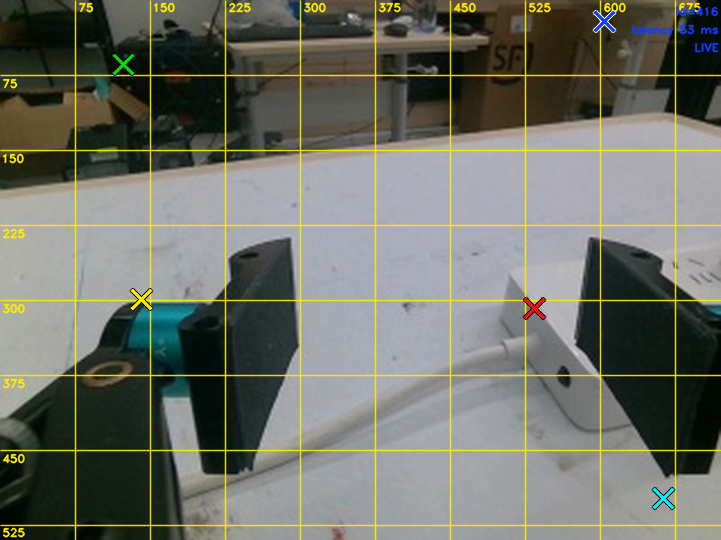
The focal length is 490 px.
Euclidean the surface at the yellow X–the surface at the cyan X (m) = 0.273
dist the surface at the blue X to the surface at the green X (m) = 2.518
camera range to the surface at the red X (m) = 0.226
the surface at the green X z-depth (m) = 2.506
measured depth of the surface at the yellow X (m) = 0.290
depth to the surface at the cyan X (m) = 0.175
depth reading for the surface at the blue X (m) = 2.554
